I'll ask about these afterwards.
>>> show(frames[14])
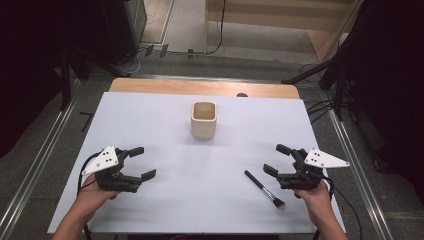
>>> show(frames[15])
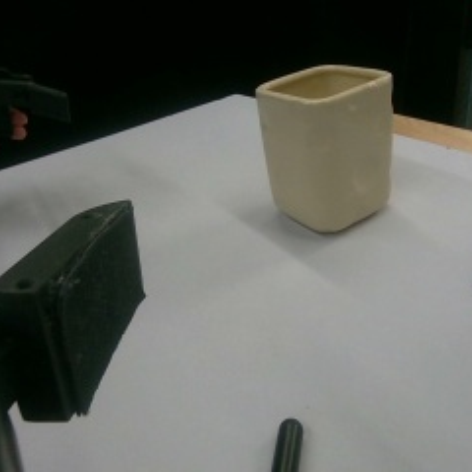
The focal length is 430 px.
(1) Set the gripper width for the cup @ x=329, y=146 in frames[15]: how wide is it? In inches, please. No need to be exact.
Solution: approx. 4 in
